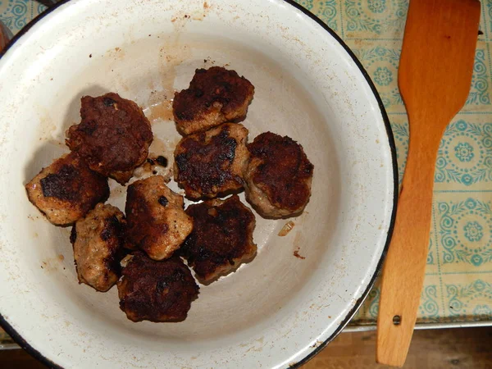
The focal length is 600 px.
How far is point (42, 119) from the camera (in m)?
0.432
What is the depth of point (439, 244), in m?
0.503
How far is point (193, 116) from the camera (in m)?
0.451
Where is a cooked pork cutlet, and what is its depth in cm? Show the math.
Location: (111, 135)
Endpoints: (89, 96), (131, 175)
Span in pixels = √((131 − 89)² + (175 − 96)²) = 89 px
True span ≈ 6.6 cm
Depth = focal length × true span / span in pixels = 600 × 6.6 / 89 = 44.5 cm
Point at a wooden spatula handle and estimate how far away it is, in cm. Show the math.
Location: (403, 249)
Endpoints: (389, 362), (423, 116)
Span in pixels = √((423 − 389)² + (362 − 116)²) = 248 px
True span ≈ 19.7 cm
Depth = focal length × true span / span in pixels = 600 × 19.7 / 248 = 47.7 cm
